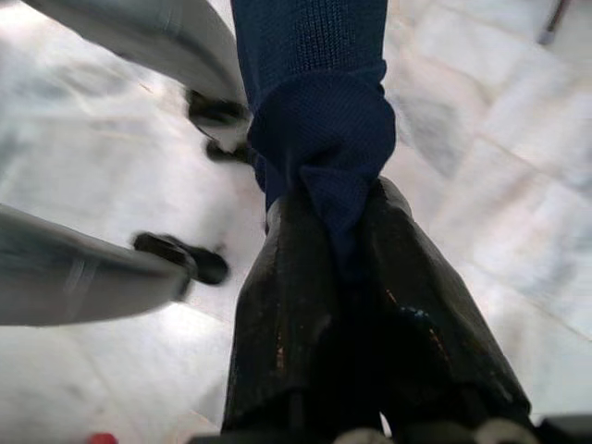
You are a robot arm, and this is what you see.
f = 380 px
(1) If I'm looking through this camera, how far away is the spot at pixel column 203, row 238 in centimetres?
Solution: Approx. 77.3 centimetres.
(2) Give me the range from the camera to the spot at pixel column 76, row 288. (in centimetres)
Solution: Approx. 29.4 centimetres.
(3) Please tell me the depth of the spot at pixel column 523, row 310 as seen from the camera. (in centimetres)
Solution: Approx. 77.7 centimetres.
